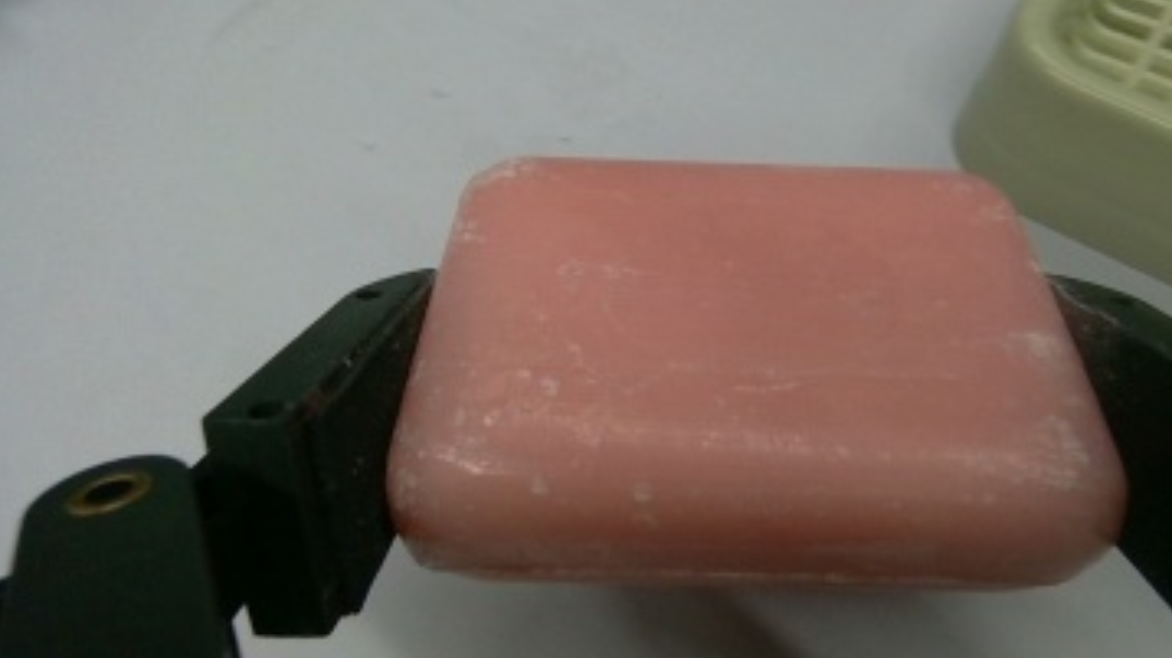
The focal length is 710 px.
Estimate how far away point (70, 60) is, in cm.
19.1
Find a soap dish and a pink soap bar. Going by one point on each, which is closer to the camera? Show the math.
Soap dish: pixel (1163, 126), depth ≈ 12.2 cm
Pink soap bar: pixel (748, 387), depth ≈ 7.1 cm
Comparison: 7.1 < 12.2
Closer to the camera: pink soap bar
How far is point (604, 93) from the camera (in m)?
0.18
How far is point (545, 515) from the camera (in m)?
0.07
